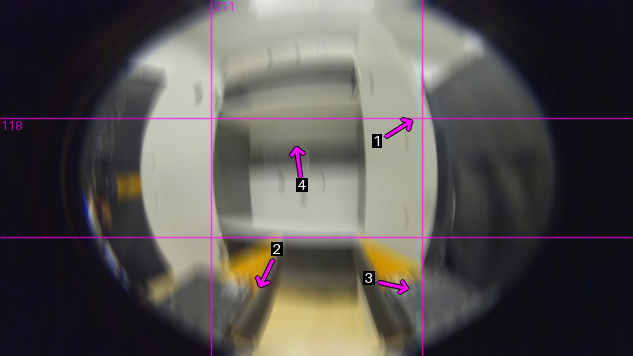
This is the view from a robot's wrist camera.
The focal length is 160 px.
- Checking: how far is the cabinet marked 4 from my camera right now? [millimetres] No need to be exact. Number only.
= 680
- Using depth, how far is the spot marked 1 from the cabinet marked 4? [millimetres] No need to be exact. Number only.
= 582
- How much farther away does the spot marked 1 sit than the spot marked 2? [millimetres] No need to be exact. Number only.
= 63
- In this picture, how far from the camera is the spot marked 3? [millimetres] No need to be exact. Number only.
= 57
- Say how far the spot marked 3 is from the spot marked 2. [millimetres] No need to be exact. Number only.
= 87
